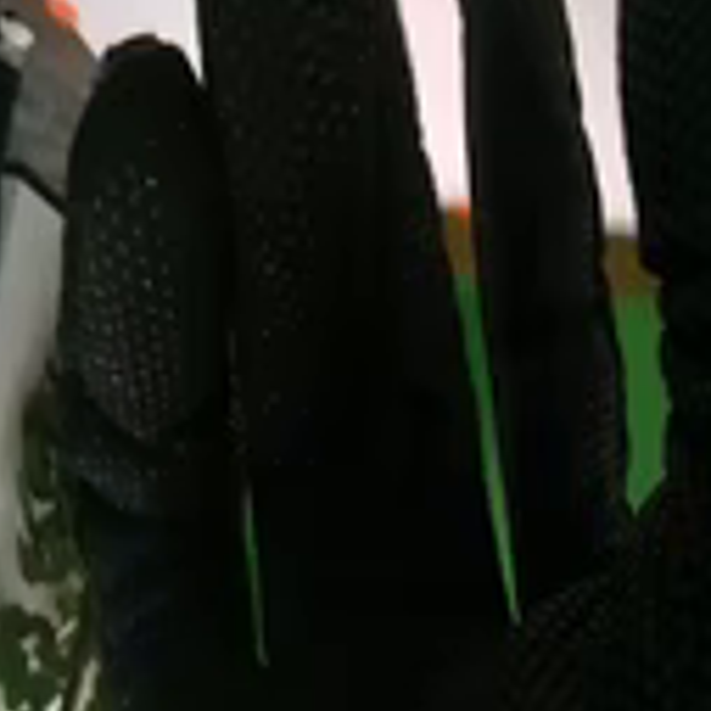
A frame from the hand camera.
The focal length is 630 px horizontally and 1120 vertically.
The range from the camera to the spot at <25, 708> is 269 centimetres.
The distance from the camera to the spot at <36, 585> is 277 centimetres.
In this image, the depth of the spot at <75, 30> is roughly 27 centimetres.
The 3D distance between the spot at <428, 36> and the spot at <75, 30> comes to 15 centimetres.
The segment joining the spot at <36, 585> and the spot at <25, 708> has a length of 27 centimetres.
Relative to the camera, the spot at <428, 36> sits at a depth of 22 centimetres.
